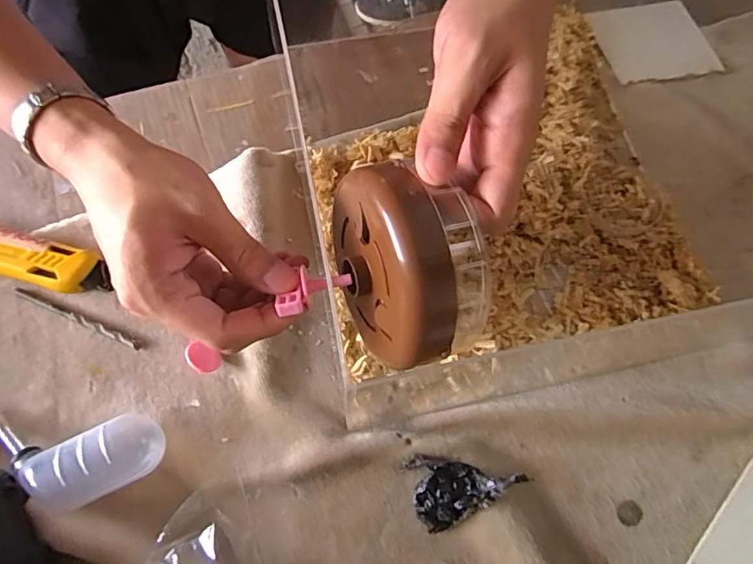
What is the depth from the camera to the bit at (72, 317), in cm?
34.3
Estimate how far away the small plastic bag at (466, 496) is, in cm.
30.7
